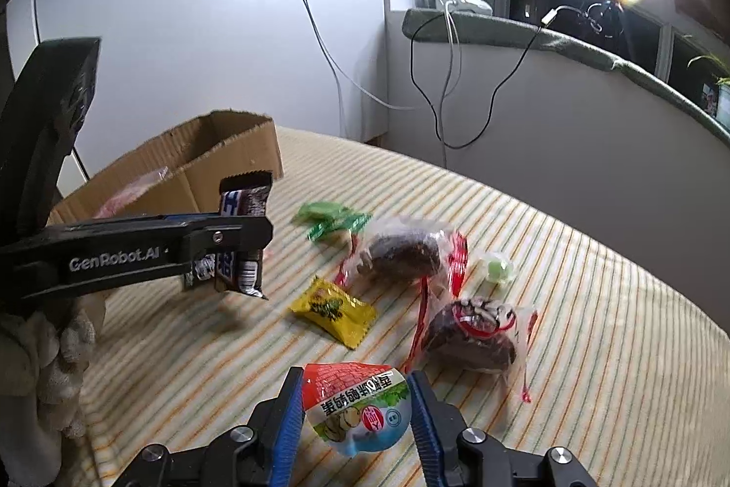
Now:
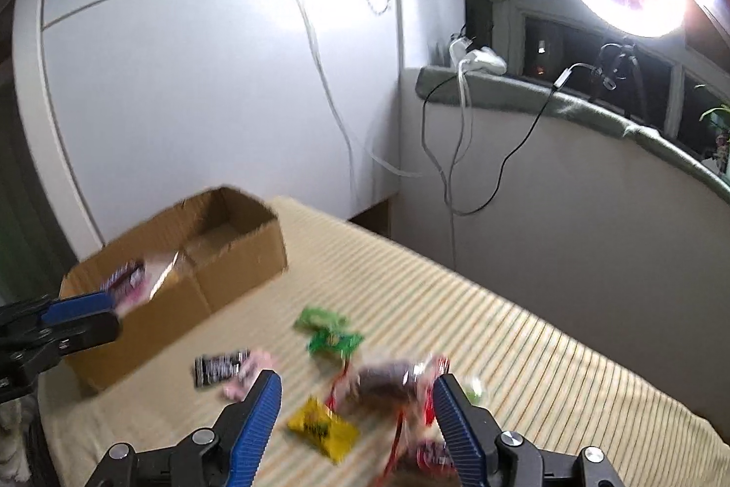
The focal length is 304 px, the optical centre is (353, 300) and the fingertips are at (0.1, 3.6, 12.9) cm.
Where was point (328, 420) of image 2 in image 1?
[339, 297]
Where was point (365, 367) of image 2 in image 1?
[377, 235]
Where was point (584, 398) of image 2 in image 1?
[608, 286]
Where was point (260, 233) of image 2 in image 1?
[254, 133]
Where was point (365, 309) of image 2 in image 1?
[369, 199]
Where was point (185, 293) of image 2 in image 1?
[172, 188]
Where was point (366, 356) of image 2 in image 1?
[377, 225]
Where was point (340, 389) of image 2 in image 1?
[349, 265]
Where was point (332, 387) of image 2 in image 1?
[340, 266]
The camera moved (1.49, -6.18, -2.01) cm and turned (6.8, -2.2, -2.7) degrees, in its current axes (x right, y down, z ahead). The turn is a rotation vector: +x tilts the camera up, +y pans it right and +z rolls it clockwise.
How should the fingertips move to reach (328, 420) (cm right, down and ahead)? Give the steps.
Same point in image 1: (339, 297)
Lens distortion: too large to triangulate
Estimated depth ≈ 19.2 cm
Right of the camera ≈ -1.7 cm
Down from the camera ≈ 8.0 cm
Offset = (right, down, depth) − fingertips = (-1.7, 8.0, 19.2) − (0.1, 3.6, 12.9) = (-1.8, 4.4, 6.3) cm
If I closed now, would that point be between the fingertips? no
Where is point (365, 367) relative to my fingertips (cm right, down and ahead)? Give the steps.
Same point in image 1: (377, 235)
Lens distortion: small
Without the rotation = (377, 235) rotated by (-6.8, 2.2, 2.7) degrees = (390, 273)
Shift in y = 273 − 367 = -94 px
Pixels from centre = 273 − 300 = -27 px
Depth = (focal length × move down − pixels from centre × move ahead) / shift = (304 × (-6.18) − (-27) × (-2.01)) / (-94) = (-1878.72 − 54.27) / (-94) = -1932.99 / (-94) = 20.6 cm
Right of the camera = (x − centre x) × depth / focal length = (365 − 353) × 20.6 / 304 = 0.8 cm
Down from the camera = (y − centre y) × depth / focal length = (367 − 300) × 20.6 / 304 = 4.5 cm
Offset = (right, down, depth) − fingertips = (0.8, 4.5, 20.6) − (0.1, 3.6, 12.9) = (0.7, 0.9, 7.7) cm
If I closed now, would that point be between the fingertips? no
